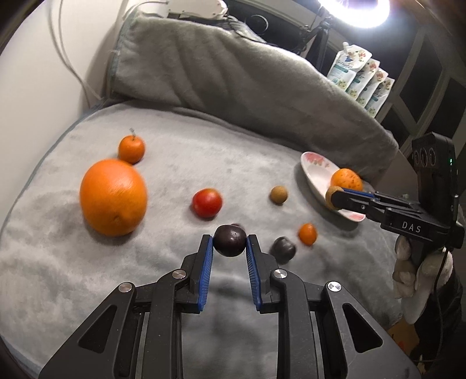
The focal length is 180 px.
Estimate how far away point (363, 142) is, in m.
0.395
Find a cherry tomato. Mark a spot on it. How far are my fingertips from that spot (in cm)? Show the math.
Where the fingertips would meet: pixel (229, 240), depth ~ 13.1 cm
Cherry tomato: pixel (207, 200), depth ~ 18.2 cm
Forward = object depth - fingertip depth = 18.2 - 13.1 = 5.1 cm
Right of the fingertips ~ -2.2 cm
Down from the fingertips ~ -2.8 cm
Total distance = sqrt(forward**2 + right**2 + down**2) = sqrt(5.1**2 + (-2.2)**2 + (-2.8)**2) = 6.2 cm
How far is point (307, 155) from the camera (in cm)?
33.7
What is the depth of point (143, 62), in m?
0.238
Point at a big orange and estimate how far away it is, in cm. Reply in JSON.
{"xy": [112, 192], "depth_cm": 11.0}
